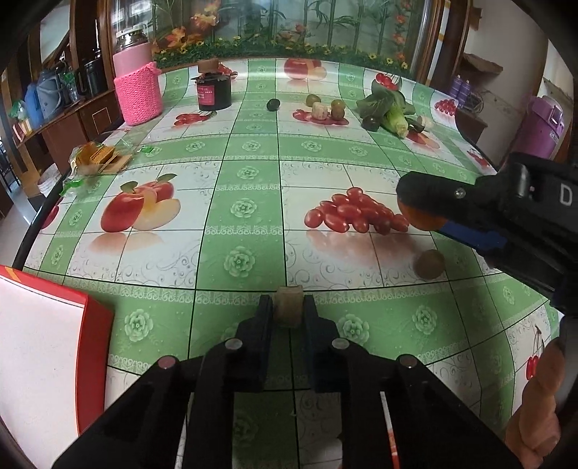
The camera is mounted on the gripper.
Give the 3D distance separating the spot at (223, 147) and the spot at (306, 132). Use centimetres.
~11 centimetres.
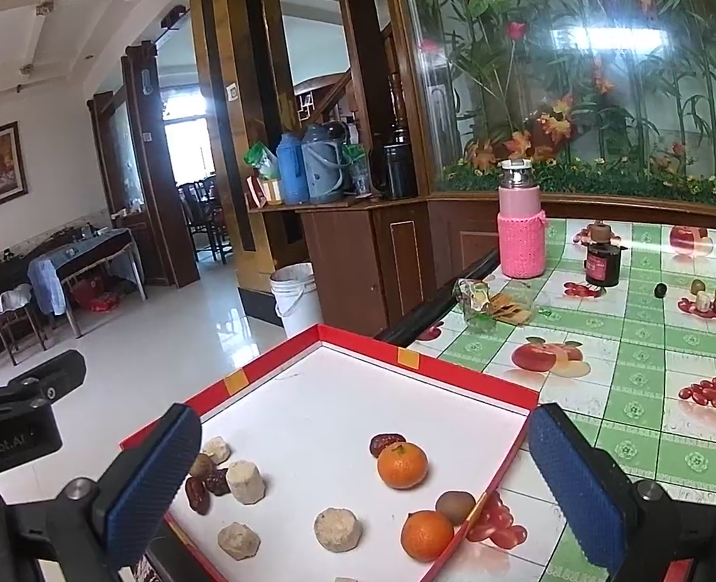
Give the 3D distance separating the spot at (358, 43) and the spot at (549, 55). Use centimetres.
~83 centimetres.
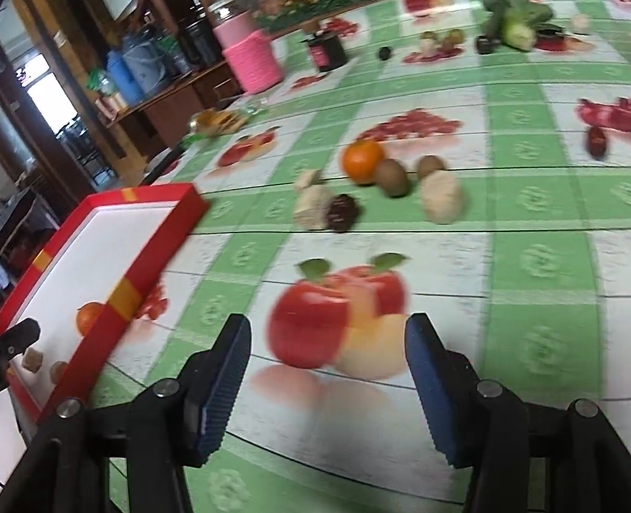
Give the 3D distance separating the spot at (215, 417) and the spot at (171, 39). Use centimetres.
~183 centimetres.
